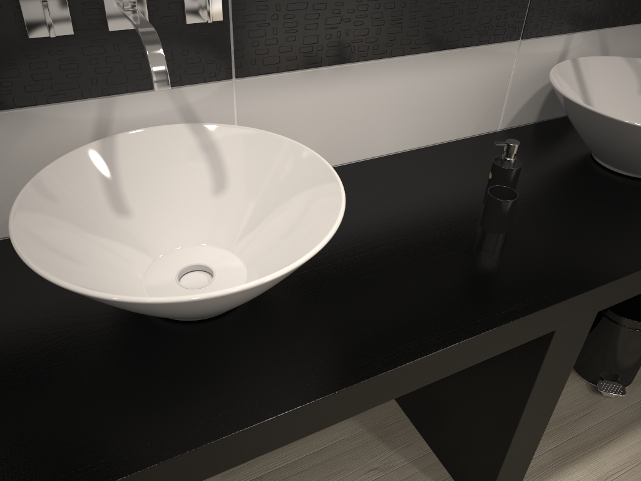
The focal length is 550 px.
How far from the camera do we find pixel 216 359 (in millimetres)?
937

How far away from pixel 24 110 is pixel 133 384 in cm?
58

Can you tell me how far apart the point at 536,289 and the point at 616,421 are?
108 centimetres

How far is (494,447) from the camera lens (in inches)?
57.1

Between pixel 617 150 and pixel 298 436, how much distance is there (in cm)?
109

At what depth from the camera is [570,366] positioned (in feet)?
4.25

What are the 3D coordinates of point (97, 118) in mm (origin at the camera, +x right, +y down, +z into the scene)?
(-460, -214, 1145)

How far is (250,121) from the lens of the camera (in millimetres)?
1314

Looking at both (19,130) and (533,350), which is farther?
(533,350)

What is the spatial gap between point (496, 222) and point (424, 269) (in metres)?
0.18

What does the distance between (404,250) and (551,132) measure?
0.84m

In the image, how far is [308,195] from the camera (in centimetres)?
107

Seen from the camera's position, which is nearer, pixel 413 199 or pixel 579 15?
pixel 413 199

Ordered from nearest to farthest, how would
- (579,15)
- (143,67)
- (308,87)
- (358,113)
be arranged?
(143,67) → (308,87) → (358,113) → (579,15)

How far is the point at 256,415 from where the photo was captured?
851 millimetres

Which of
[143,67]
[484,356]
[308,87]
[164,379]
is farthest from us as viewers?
[308,87]

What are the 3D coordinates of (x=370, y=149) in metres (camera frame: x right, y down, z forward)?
(0.14, -0.20, 1.53)

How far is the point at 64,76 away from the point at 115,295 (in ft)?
1.80

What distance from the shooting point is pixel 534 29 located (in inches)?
62.2

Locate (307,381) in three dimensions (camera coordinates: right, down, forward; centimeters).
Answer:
(-2, 26, 91)

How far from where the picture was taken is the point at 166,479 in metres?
0.80

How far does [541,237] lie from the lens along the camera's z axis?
1.27 meters

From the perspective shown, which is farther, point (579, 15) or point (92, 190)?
point (579, 15)
